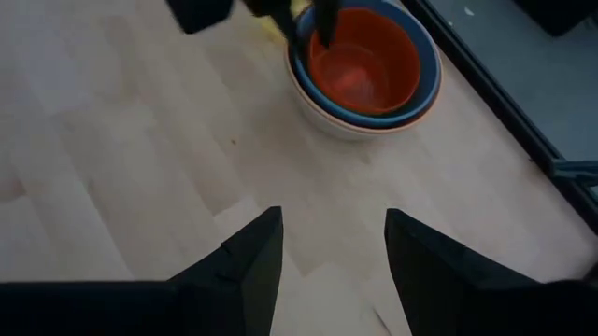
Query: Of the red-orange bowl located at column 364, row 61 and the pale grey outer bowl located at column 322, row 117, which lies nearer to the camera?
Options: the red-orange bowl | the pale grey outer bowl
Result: the pale grey outer bowl
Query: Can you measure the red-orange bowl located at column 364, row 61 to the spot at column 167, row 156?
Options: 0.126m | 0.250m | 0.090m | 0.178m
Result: 0.250m
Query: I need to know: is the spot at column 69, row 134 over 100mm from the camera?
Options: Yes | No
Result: Yes
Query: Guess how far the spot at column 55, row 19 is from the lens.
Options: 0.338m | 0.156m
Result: 0.338m
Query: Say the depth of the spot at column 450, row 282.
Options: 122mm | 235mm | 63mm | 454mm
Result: 63mm
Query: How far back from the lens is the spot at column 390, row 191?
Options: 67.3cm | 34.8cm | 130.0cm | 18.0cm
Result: 34.8cm
